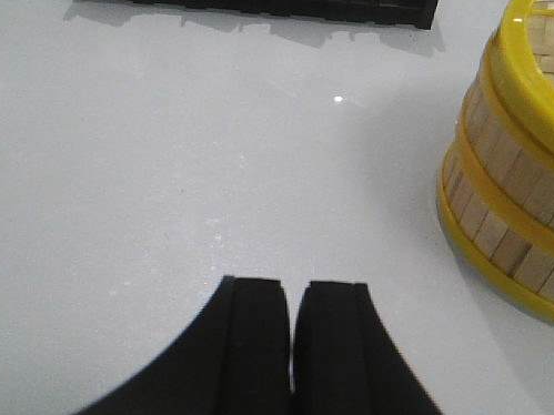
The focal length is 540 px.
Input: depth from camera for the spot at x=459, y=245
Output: 39.6 cm
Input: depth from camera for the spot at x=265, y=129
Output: 47.9 cm
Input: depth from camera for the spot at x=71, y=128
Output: 46.2 cm
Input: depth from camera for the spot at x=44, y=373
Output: 32.1 cm
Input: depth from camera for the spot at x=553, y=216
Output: 31.2 cm
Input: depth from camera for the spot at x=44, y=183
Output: 41.7 cm
